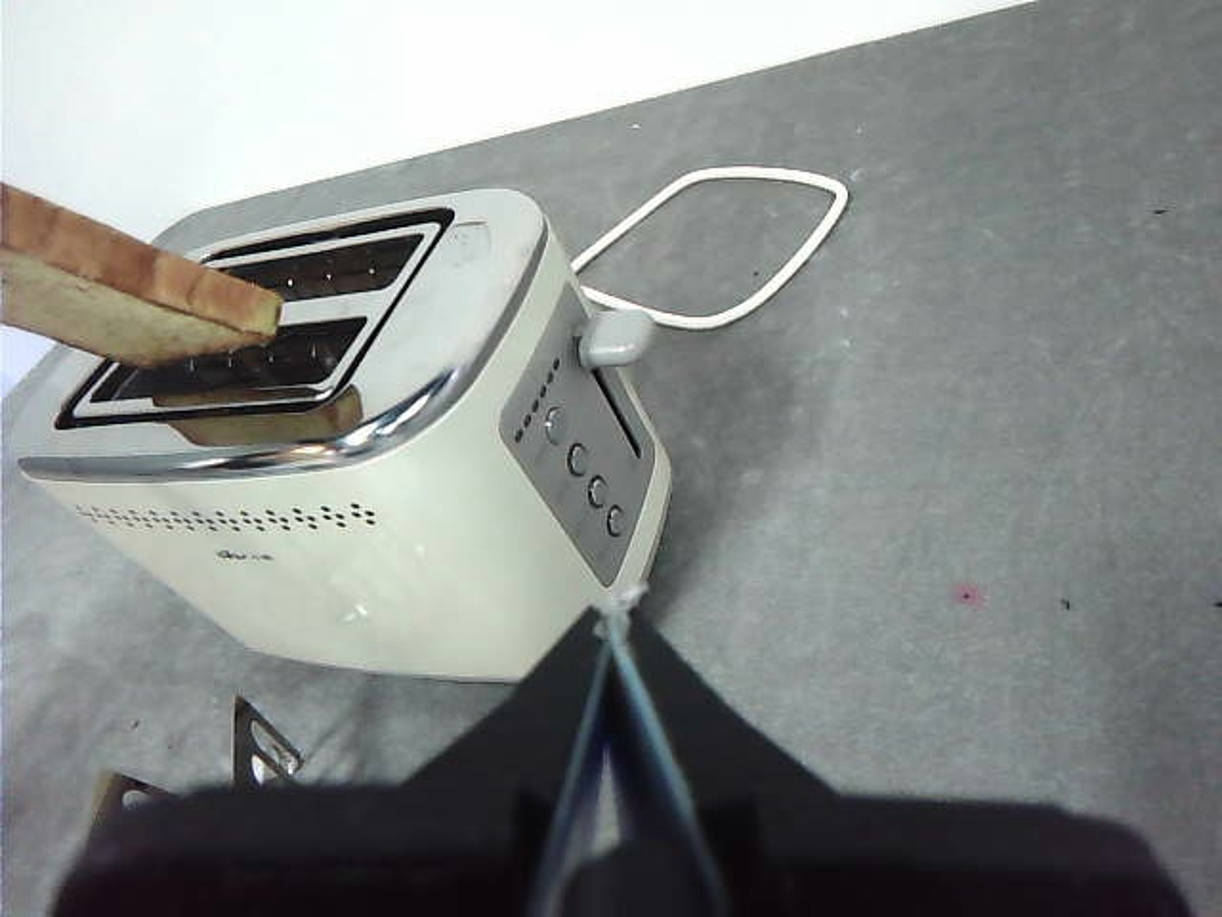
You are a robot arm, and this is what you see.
estimated width of the side lever	2.9 cm
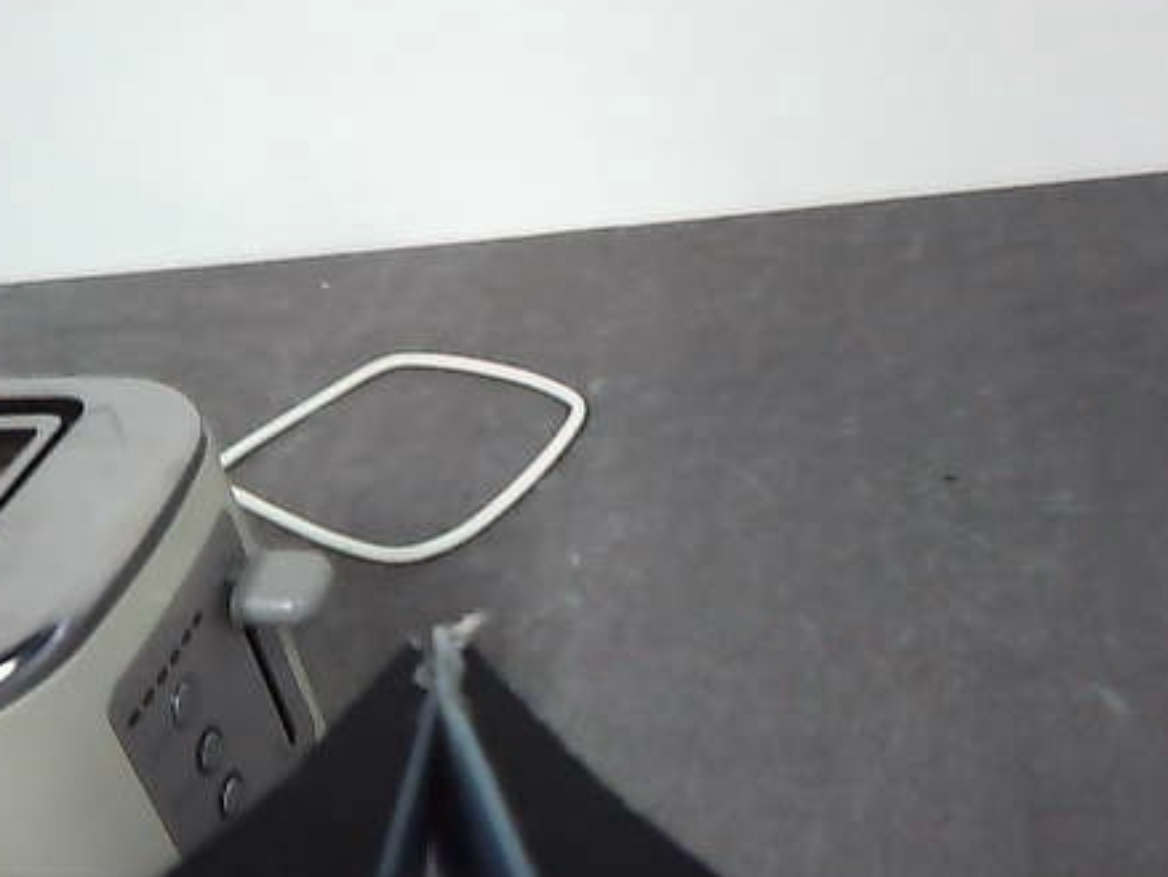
estimated width of the grey lever	2.9 cm
